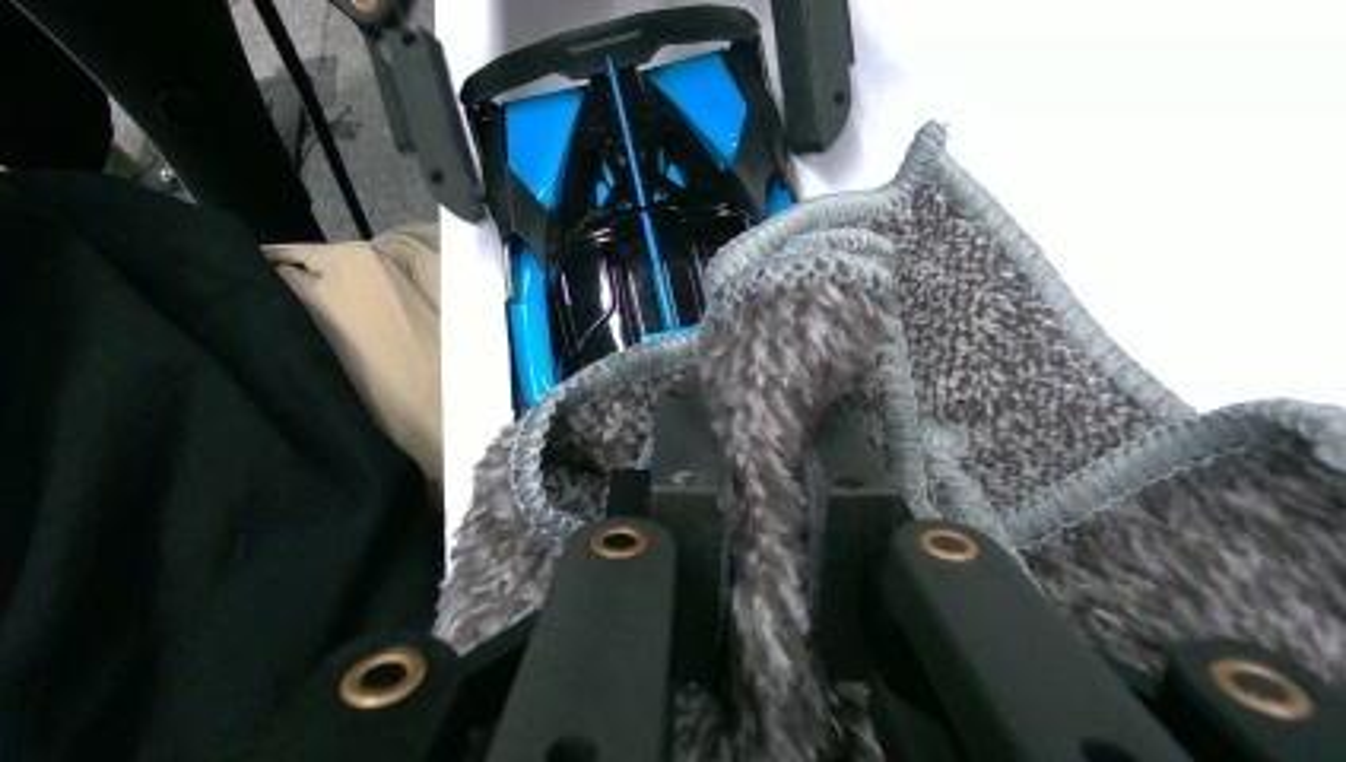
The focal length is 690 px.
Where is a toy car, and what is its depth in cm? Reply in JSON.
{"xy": [633, 160], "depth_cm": 15.3}
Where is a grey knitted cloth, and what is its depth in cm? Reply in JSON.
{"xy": [842, 277], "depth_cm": 9.3}
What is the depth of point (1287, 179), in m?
0.158
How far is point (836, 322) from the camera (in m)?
0.091
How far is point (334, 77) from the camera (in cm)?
129.0
